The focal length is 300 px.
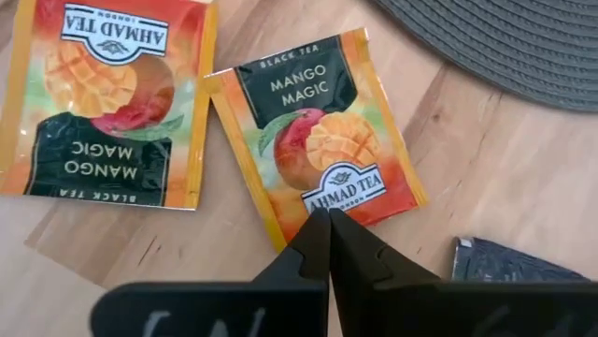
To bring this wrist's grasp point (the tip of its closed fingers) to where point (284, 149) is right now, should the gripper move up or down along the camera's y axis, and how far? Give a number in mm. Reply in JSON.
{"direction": "up", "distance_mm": 27}

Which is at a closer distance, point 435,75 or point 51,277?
point 51,277

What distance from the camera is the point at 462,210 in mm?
131

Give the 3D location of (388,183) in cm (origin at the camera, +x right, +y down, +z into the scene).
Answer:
(3.4, 0.5, 12.0)

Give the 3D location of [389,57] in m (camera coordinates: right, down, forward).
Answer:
(0.037, -0.048, 0.129)

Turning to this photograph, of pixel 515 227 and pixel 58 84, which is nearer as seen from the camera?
pixel 58 84

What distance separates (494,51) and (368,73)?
66 millimetres

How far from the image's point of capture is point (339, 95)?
11.8cm

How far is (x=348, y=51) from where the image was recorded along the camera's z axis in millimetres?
119

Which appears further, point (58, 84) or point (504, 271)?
point (504, 271)

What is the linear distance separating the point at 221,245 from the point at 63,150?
0.204ft

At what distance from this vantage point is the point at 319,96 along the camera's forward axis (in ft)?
0.383

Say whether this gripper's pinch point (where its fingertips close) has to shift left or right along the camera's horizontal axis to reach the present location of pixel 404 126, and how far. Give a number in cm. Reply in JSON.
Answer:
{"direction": "right", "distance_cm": 3.4}

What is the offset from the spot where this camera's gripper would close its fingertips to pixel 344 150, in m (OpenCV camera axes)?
(0.006, -0.027, 0.008)

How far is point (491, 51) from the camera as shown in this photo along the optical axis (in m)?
0.137

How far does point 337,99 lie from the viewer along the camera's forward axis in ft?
0.387

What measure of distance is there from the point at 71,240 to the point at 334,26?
127mm

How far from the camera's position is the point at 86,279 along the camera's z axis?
0.336ft

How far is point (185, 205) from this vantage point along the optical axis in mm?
108

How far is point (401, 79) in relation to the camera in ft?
0.425

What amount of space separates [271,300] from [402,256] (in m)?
0.046

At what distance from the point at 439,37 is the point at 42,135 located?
15.7 cm

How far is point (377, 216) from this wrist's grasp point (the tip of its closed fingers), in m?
0.021

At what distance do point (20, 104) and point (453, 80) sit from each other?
16.7cm

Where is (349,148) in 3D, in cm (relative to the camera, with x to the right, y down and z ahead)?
(1.9, -0.9, 11.8)
